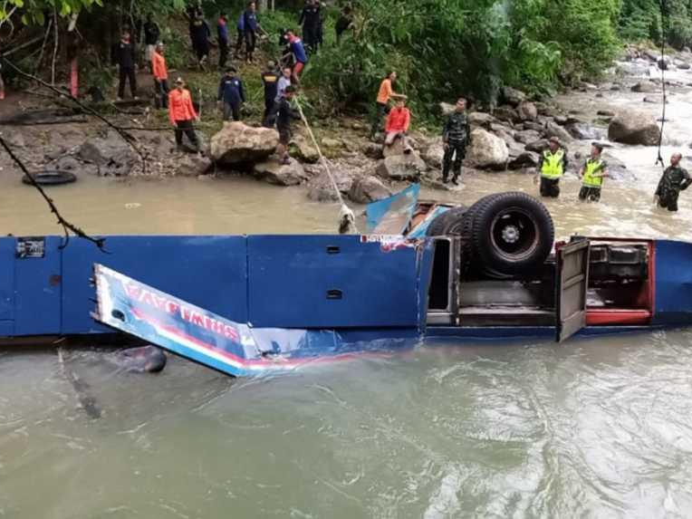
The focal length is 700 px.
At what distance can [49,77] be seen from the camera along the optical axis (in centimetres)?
1735

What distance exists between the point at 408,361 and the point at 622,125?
15.8 metres

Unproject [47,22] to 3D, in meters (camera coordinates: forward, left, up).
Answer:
(17.24, 7.36, 5.85)

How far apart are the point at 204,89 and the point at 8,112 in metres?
4.66

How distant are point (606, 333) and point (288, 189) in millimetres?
7720

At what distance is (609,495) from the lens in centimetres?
518

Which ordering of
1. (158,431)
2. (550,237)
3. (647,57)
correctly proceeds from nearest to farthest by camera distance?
1. (158,431)
2. (550,237)
3. (647,57)

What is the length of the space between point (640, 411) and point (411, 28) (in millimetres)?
15176

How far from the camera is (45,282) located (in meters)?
6.51

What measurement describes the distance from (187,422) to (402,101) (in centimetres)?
1182

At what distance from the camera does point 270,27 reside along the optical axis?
73.3ft

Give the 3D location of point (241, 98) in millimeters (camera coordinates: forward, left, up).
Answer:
(16209, 2428, 3742)

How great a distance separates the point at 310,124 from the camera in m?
17.3

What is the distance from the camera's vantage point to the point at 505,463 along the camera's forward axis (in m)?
5.55

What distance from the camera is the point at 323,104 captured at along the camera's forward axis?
720 inches

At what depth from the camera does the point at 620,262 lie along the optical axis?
293 inches

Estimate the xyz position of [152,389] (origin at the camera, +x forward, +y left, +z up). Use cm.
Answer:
(636, 176, -118)

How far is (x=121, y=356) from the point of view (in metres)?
6.79

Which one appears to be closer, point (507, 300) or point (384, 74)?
point (507, 300)

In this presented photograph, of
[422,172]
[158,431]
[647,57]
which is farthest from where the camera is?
[647,57]

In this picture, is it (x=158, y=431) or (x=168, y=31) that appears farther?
(x=168, y=31)

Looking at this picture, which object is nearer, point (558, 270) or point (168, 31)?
point (558, 270)

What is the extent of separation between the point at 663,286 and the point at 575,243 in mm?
1355
